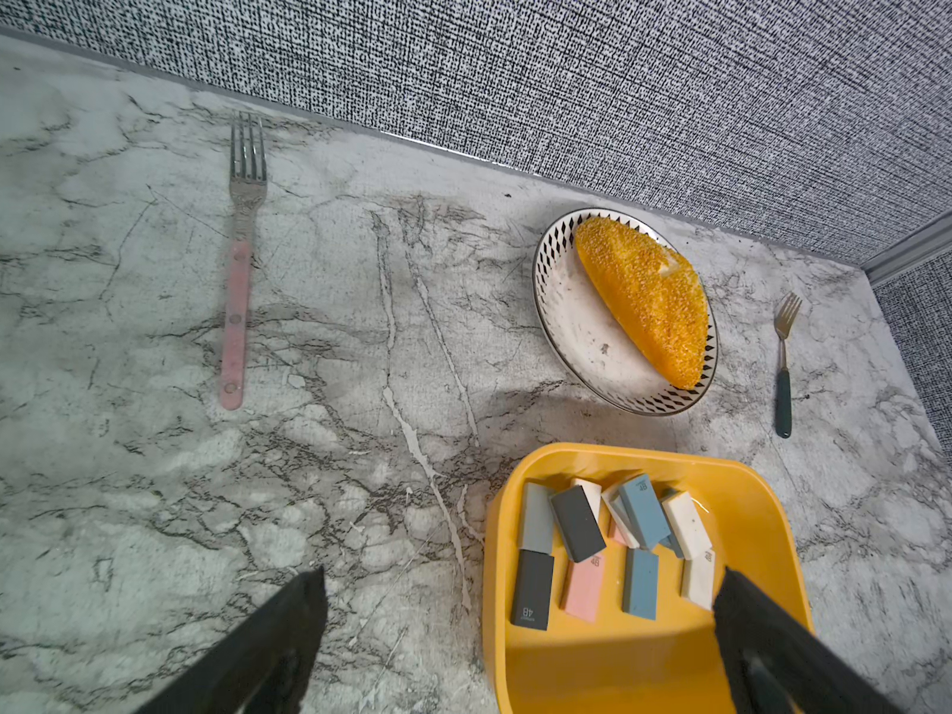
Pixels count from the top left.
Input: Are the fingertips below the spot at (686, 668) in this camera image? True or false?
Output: False.
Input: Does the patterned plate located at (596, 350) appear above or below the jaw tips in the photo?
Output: Above.
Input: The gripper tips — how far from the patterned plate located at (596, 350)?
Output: ~29.1 centimeters.
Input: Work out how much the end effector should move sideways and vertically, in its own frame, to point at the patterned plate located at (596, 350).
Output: 7.8 centimeters to the right, then 6.8 centimeters down.
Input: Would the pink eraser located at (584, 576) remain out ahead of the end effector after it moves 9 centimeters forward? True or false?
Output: True.
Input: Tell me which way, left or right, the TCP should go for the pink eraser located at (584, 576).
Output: Right.
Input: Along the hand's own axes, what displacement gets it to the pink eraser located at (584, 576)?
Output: 5.2 centimeters to the right, then 16.9 centimeters down, then 12.9 centimeters forward.
